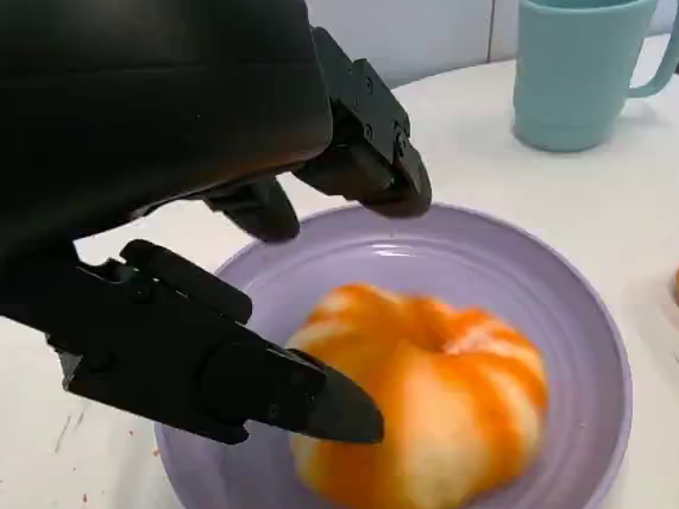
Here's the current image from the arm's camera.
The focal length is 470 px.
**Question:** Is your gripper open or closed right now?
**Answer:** It looks open

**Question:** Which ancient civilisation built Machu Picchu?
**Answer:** Machu Picchu was built by the Inca.

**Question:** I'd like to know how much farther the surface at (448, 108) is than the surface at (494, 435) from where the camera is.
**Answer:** By about 0.267 m.

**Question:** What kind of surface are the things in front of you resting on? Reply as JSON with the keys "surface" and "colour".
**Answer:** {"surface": "table or countertop", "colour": "off-white"}

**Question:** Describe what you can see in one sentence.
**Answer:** A black robotic hand reaches over a purple plate holding a round orange-and-cream item that looks like a bread roll, with a pale teal mug behind it on an off-white surface.

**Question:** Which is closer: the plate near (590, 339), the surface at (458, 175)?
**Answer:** The plate near (590, 339) is closest.

